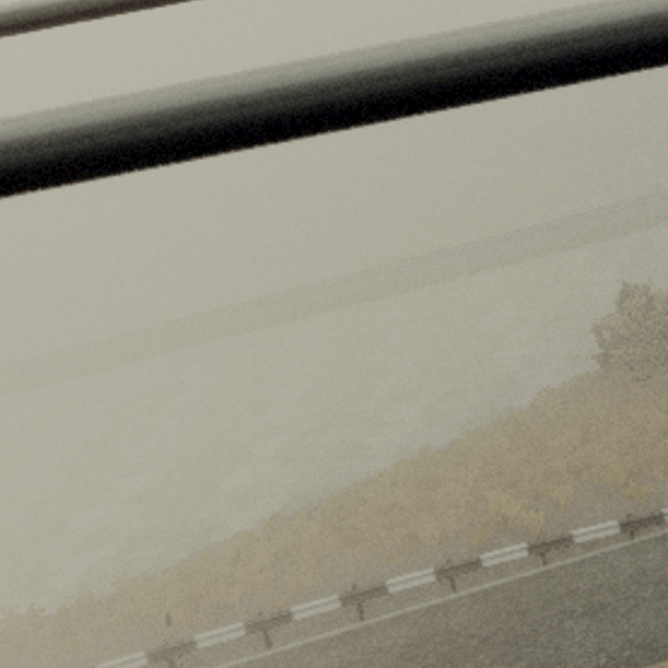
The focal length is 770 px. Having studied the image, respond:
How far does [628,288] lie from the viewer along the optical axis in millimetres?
23220

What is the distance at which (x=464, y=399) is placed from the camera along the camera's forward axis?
1122 inches

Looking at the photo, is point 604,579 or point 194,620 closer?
point 604,579

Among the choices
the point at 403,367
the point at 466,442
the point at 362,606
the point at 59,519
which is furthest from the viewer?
the point at 403,367

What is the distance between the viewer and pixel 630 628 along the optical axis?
579 inches

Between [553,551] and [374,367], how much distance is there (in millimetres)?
17438

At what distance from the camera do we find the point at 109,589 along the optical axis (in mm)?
23695

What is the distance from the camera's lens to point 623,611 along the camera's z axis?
49.7 ft

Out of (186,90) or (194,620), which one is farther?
(194,620)

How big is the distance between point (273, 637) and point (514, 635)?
5586 mm

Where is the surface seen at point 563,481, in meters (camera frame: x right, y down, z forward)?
(6.05, 3.70, 20.58)

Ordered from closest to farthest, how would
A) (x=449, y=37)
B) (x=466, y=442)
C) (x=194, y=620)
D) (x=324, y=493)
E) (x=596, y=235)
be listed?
(x=449, y=37) → (x=194, y=620) → (x=466, y=442) → (x=324, y=493) → (x=596, y=235)

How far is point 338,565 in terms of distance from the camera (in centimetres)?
2040

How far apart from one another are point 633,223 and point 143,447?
28.7m

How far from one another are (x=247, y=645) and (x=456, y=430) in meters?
9.95

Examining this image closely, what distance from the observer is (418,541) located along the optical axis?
20.1m

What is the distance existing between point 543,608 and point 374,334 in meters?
24.4

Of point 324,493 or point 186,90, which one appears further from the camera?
point 324,493

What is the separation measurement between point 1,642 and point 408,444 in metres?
11.9
